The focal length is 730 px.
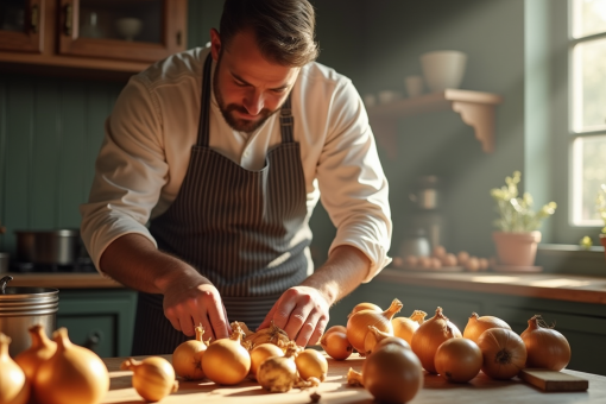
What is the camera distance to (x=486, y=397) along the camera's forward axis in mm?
989

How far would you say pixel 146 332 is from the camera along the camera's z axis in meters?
1.89

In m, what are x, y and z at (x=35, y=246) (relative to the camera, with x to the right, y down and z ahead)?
(-1.07, 0.18, 2.89)

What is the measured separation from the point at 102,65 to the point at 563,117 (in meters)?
1.89

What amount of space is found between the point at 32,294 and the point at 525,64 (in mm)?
2340

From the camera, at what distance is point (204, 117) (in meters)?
1.83

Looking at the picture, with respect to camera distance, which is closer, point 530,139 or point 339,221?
point 339,221

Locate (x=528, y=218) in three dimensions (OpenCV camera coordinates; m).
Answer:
(0.85, 0.06, 2.75)

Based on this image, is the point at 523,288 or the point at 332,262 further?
the point at 523,288

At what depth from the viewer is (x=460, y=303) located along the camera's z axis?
2568 mm

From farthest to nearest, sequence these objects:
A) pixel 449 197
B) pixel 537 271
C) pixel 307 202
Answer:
pixel 449 197
pixel 537 271
pixel 307 202

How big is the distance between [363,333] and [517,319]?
4.05 feet

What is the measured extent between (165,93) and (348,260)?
63 cm

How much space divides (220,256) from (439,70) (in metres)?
1.59

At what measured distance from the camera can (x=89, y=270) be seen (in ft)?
9.72

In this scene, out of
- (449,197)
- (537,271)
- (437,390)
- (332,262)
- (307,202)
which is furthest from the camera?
(449,197)

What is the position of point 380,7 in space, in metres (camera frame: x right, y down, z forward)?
(0.40, -1.00, 3.76)

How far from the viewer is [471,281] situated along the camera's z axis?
8.12ft

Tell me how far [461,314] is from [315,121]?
1.05 meters

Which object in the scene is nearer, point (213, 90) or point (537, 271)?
point (213, 90)

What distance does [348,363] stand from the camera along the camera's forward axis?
1.30 m

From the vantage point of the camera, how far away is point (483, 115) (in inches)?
118

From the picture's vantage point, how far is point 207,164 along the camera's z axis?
5.98 ft
